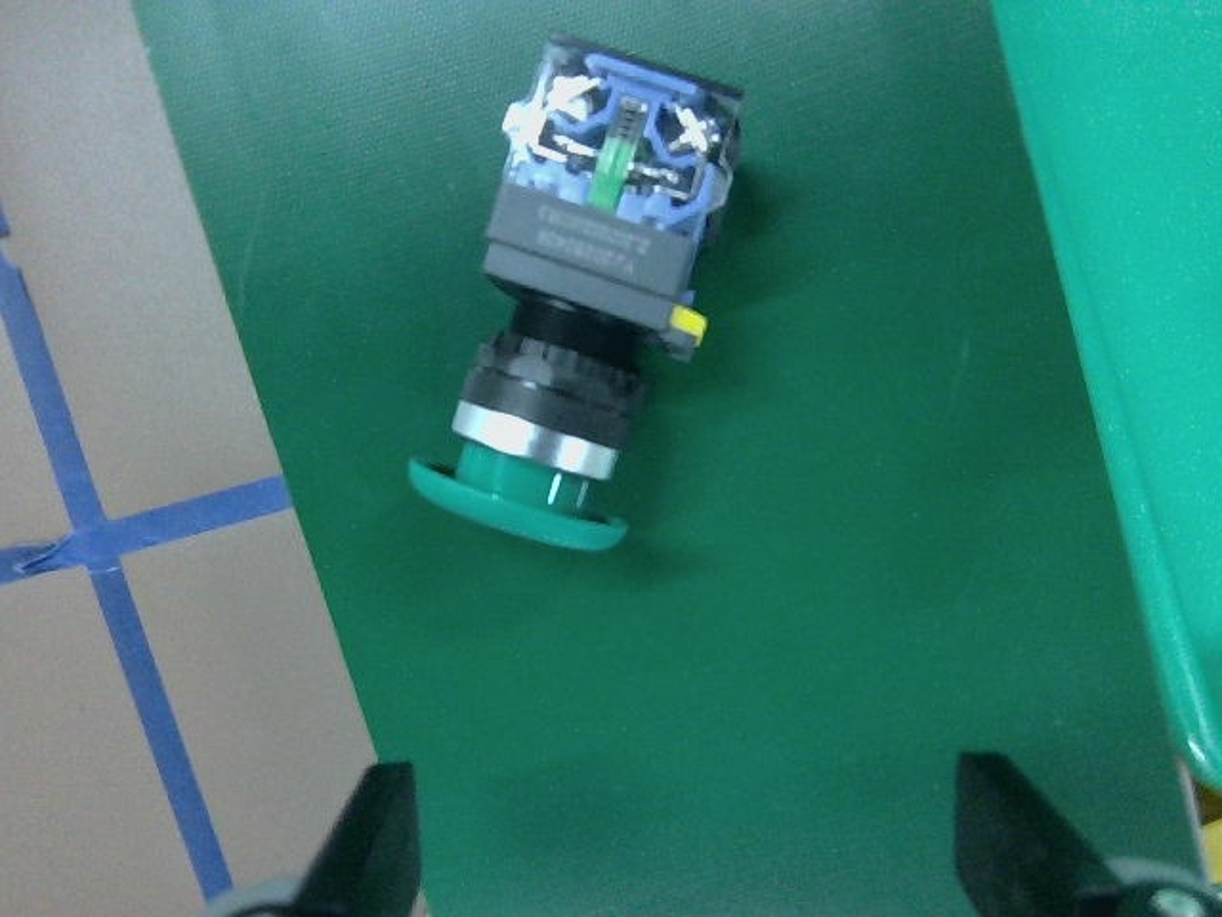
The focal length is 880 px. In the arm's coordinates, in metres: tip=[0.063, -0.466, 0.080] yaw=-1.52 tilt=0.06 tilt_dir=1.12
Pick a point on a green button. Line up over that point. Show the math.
Green button: pixel (575, 325)
Spot straight below the gripper: (680, 751)
Error right in the image ≈ -0.016 m
Error up in the image ≈ 0.082 m
Image right, in the arm's axes = (cos(yaw), sin(yaw)) = (cos(-1.52), sin(-1.52)) = (0.051, -0.999)
Image up, in the arm's axes = (-sin(yaw), cos(yaw)) = (0.999, 0.051)
Move = error right * image right + error up * image up = -0.016 * (0.051, -0.999) + 0.082 * (0.999, 0.051) = (0.081, 0.020) m
Goal = tip + move = (0.063, -0.466) + (0.081, 0.020) = (0.144, -0.446) m
Distance to move = sqrt(0.081^2 + 0.020^2) = 0.083 m
Lined up to begin with (within 0.02 m)? 0.083 >= 0.02, so no
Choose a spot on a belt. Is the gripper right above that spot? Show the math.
Belt: pixel (900, 610)
Spot straight below the gripper: (680, 751)
Error right in the image ≈ 0.043 m
Error up in the image ≈ 0.029 m
Image right, in the arm's axes = (cos(yaw), sin(yaw)) = (cos(-1.52), sin(-1.52)) = (0.051, -0.999)
Image up, in the arm's axes = (-sin(yaw), cos(yaw)) = (0.999, 0.051)
Move = error right * image right + error up * image up = 0.043 * (0.051, -0.999) + 0.029 * (0.999, 0.051) = (0.031, -0.041) m
Goal = tip + move = (0.063, -0.466) + (0.031, -0.041) = (0.094, -0.507) m
Distance to move = sqrt(0.031^2 + (-0.041)^2) = 0.051 m
Lined up (within 0.02 m)? 0.051 >= 0.02, so no
